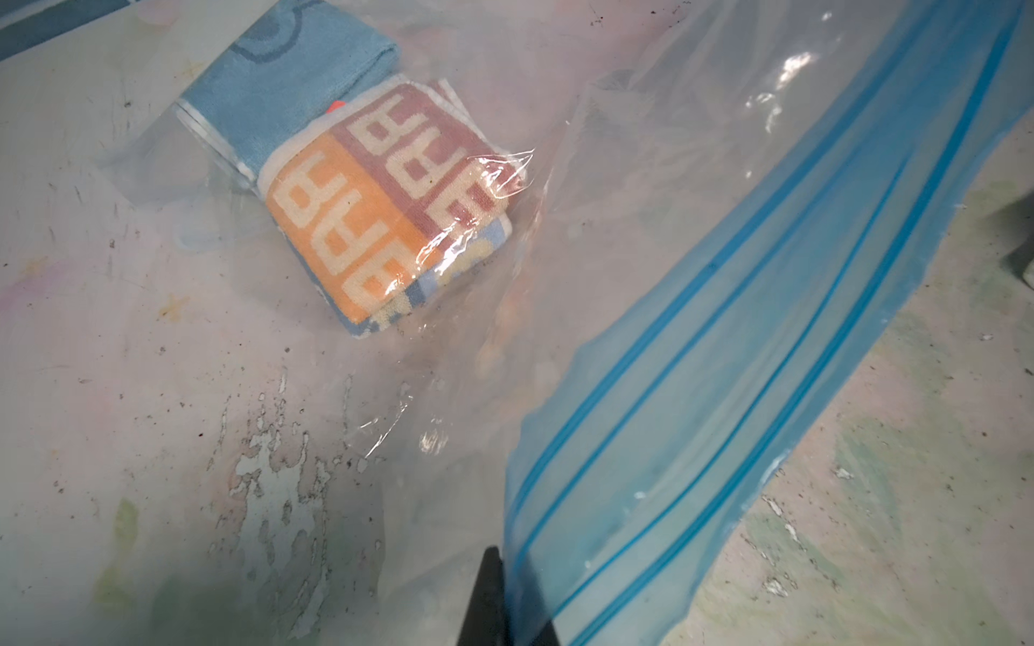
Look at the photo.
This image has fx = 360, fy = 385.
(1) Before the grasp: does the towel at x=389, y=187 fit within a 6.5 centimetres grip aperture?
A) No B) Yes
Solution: A) No
